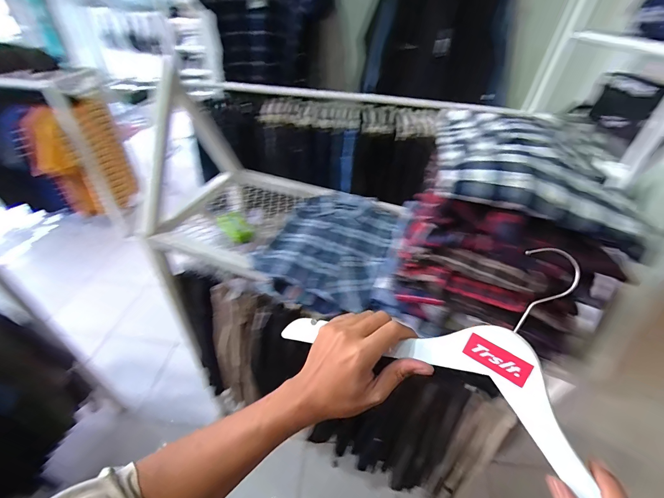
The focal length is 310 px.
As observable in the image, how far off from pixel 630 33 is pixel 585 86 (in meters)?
0.211

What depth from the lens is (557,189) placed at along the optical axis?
36.8cm

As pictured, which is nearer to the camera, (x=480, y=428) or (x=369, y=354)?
(x=369, y=354)

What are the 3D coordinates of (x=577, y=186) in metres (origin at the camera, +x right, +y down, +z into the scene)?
(0.309, -0.079, 0.390)

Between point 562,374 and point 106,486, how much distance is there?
2.162 ft

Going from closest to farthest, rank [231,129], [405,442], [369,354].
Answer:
[369,354], [405,442], [231,129]

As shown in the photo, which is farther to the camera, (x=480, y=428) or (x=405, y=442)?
(x=405, y=442)

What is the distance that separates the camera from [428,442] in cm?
80.0

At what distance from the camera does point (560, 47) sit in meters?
1.204

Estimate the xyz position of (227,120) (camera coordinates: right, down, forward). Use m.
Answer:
(-0.412, -0.506, 1.214)

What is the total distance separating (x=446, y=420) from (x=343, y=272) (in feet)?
1.507

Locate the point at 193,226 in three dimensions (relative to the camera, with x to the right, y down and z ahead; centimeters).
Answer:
(-36.6, -6.0, 81.5)

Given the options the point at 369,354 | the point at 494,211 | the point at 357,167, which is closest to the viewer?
the point at 369,354

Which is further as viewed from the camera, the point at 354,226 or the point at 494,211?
the point at 354,226

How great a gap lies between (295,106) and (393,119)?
458 mm

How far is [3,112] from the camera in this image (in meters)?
1.533

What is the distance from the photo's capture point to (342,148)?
1.351m

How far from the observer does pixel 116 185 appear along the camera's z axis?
2150 millimetres

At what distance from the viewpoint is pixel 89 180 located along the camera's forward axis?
2.017 meters

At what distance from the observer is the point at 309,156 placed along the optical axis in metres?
1.293

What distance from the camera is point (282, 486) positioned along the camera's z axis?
4.088 ft

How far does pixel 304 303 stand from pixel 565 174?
18.72 inches

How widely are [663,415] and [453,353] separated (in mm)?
1881
